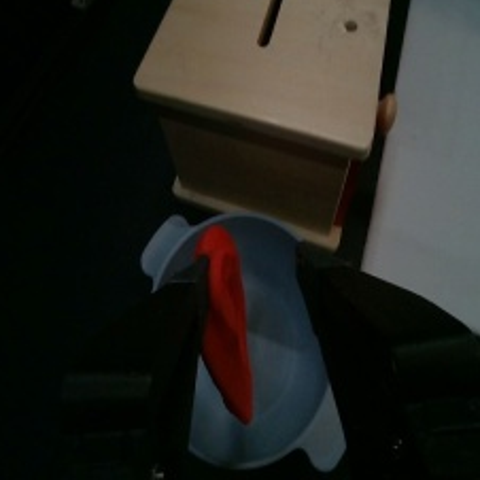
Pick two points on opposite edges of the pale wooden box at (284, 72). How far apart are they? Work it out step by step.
Actual size ≈ 15.4 cm
Edge pixels: (157, 31), (377, 103)
Size in pixels = sqrt((377 - 157)^2 + (103 - 31)^2) = 231 px
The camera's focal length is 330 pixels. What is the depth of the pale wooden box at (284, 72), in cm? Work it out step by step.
Depth = focal length * actual size / size in pixels = 330 * 15.4 / 231 = 22.0 cm
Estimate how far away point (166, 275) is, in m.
0.23
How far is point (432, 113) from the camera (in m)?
0.33
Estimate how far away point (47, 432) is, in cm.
24.4
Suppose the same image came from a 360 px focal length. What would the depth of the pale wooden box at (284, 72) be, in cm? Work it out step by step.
Depth = focal length * actual size / size in pixels = 360 * 15.4 / 231 = 24.0 cm
